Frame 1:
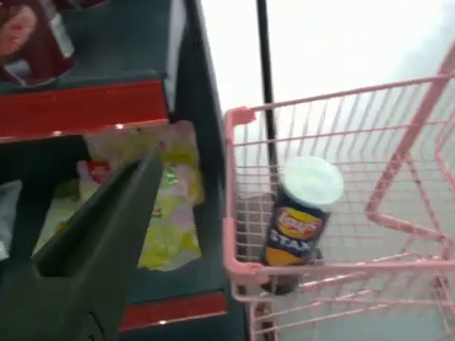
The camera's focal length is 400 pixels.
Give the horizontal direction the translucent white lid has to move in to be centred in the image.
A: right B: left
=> B
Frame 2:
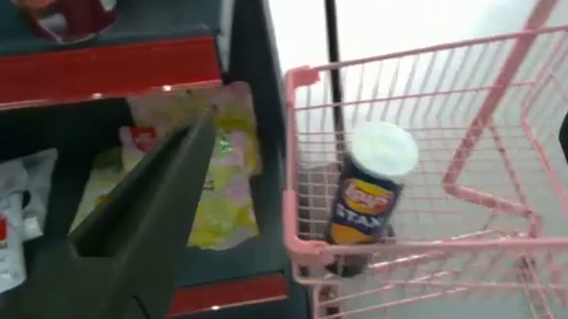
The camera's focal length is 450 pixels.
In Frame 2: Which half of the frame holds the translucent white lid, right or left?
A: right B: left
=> A
